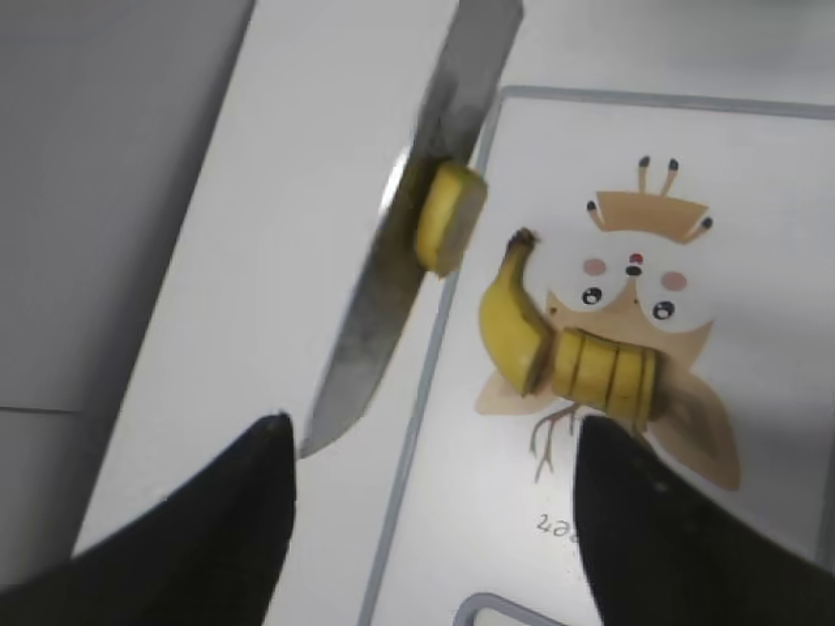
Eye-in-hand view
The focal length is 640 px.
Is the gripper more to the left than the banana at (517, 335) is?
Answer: Yep
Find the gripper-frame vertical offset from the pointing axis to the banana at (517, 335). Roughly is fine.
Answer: Down by 0.07 m
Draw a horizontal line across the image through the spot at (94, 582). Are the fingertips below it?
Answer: Nope
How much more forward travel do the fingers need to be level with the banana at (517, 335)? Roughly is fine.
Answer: 0.22 m
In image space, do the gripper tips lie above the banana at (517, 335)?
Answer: Nope
